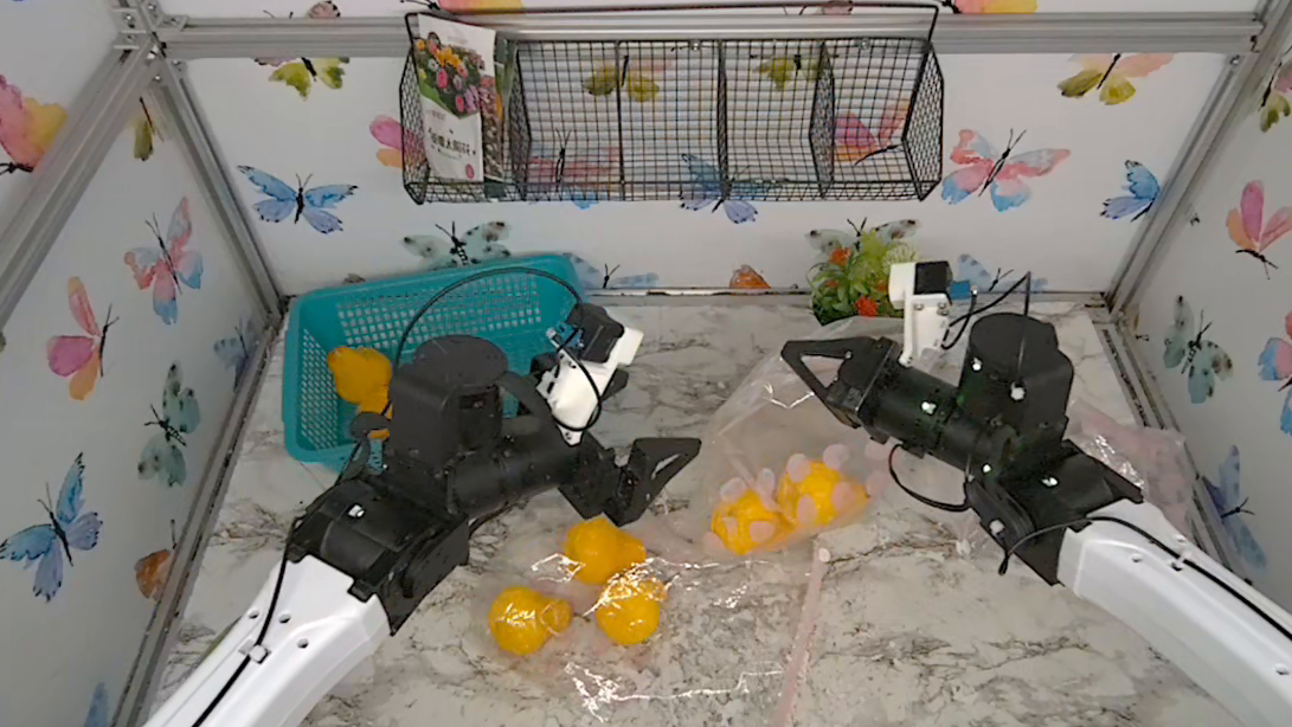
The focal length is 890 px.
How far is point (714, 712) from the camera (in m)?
0.878
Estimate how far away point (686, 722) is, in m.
0.873
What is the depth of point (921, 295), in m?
0.704
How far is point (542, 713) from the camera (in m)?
0.877
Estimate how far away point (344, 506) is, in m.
0.526
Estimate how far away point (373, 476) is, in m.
0.565
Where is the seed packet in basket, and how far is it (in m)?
(454, 83), 0.908 m
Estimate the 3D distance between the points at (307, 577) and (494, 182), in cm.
54.4
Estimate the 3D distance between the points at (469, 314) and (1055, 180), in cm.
76.5
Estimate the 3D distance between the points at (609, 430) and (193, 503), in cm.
51.2
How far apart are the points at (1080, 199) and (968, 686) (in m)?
0.649
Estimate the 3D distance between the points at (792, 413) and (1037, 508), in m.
0.240
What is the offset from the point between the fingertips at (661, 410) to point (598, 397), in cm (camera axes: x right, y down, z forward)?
-5.0, -1.0, 1.5
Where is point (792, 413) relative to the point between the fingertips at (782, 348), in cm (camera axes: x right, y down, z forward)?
1.2, 5.6, 1.9
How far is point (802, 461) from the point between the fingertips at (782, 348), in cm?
11.9
